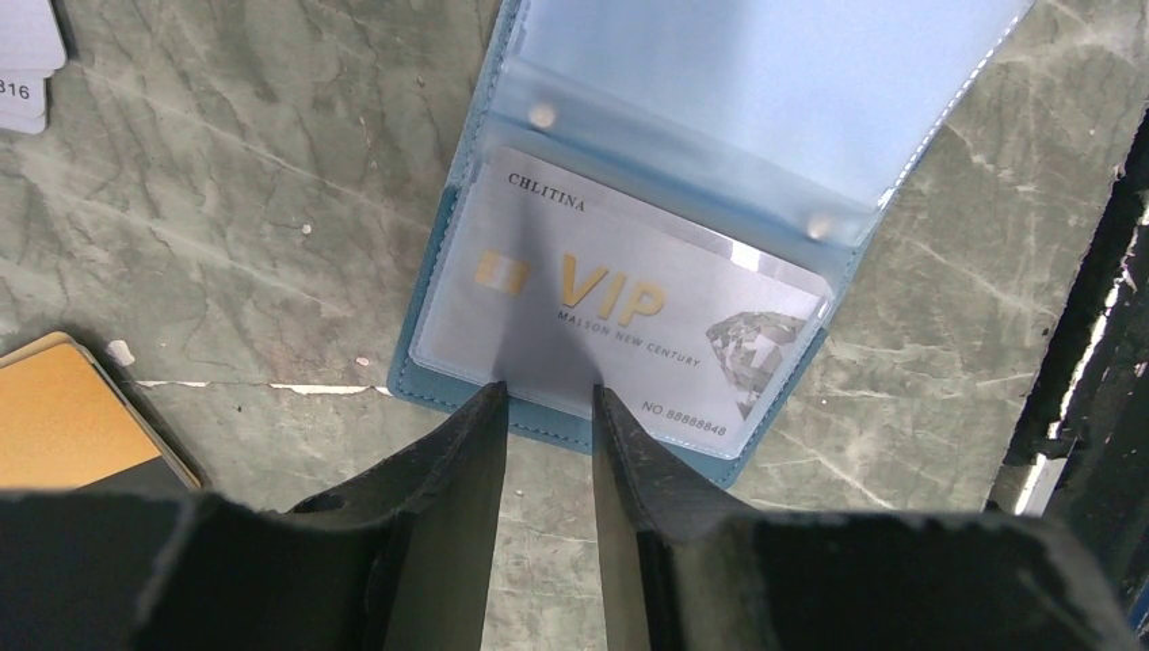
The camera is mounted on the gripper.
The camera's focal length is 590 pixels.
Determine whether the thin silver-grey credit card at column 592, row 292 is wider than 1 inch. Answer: yep
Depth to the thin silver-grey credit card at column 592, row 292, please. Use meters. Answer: The depth is 0.141 meters.
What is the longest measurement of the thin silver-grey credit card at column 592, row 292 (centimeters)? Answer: Maybe 9.1 centimeters.
